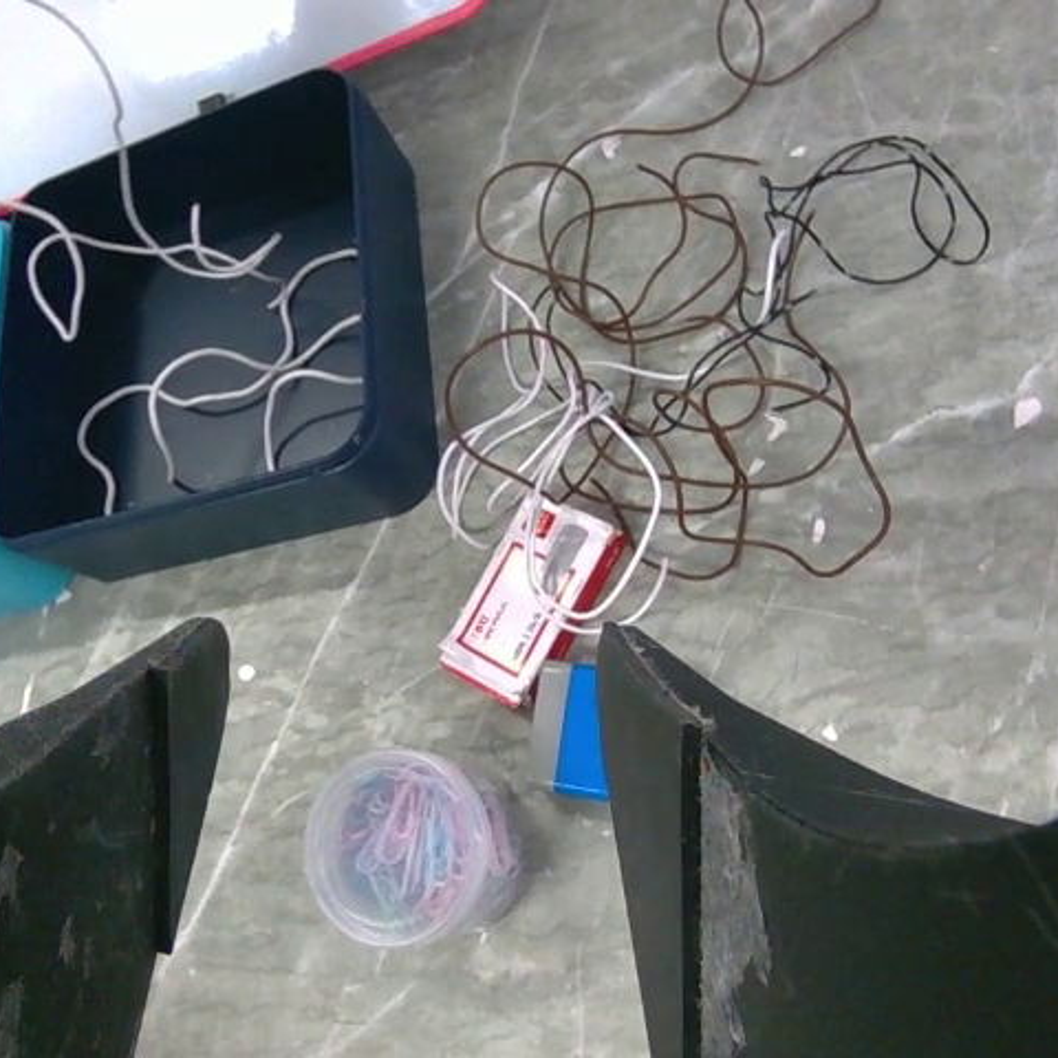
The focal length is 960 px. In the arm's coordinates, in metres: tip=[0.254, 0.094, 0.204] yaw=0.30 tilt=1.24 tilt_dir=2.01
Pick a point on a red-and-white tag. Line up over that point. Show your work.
Red-and-white tag: pixel (503, 638)
Spot straight below the gripper: (652, 766)
Gap right in the picture ≈ -0.046 m
Gap up in the picture ≈ 0.045 m
Picture right, in the arm's axes = (cos(yaw), sin(yaw)) = (cos(0.30), sin(0.30)) = (0.955, 0.296)
Picture up, in the arm's axes = (-sin(yaw), cos(yaw)) = (-0.296, 0.955)
Move = gap right × picture right + gap up × picture up = -0.046 × (0.955, 0.296) + 0.045 × (-0.296, 0.955) = (-0.057, 0.029) m
New position = tip + move = (0.254, 0.094) + (-0.057, 0.029) = (0.197, 0.123) m
Distance to move = √((-0.057)² + 0.029²) = 0.064 m
Lined up before moving (within 0.02 m)? 0.064 ≥ 0.02, so no
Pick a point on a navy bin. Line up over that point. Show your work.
Navy bin: pixel (289, 166)
Spot straight below the gripper: (652, 766)
Gap right in the picture ≈ -0.148 m
Gap up in the picture ≈ 0.280 m
Picture right, in the arm's axes = (cos(yaw), sin(yaw)) = (cos(0.30), sin(0.30)) = (0.955, 0.296)
Picture up, in the arm's axes = (-sin(yaw), cos(yaw)) = (-0.296, 0.955)
Move = gap right × picture right + gap up × picture up = -0.148 × (0.955, 0.296) + 0.280 × (-0.296, 0.955) = (-0.224, 0.224) m
New position = tip + move = (0.254, 0.094) + (-0.224, 0.224) = (0.030, 0.318) m
Distance to move = √((-0.224)² + 0.224²) = 0.317 m
Lined up before moving (within 0.02 m)? 0.317 ≥ 0.02, so no
